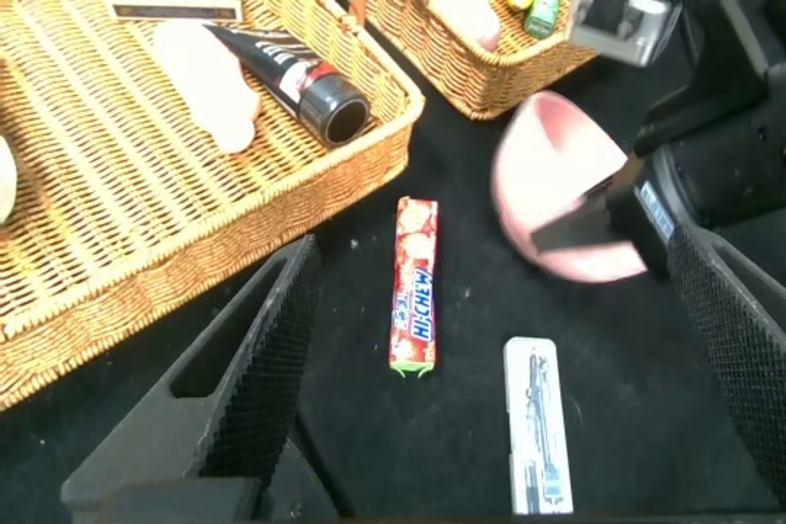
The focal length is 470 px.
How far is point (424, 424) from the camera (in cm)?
29.7
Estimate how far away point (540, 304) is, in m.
0.357
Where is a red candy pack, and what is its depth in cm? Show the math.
Pixel: (412, 350)
Edge pixels: (395, 286), (432, 286)
Apparent span = 432 - 395 = 37 px
Actual span ~ 2.5 cm
Depth = focal length * actual span / apparent span = 470 * 2.5 / 37 = 31.8 cm
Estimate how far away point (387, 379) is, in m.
0.306
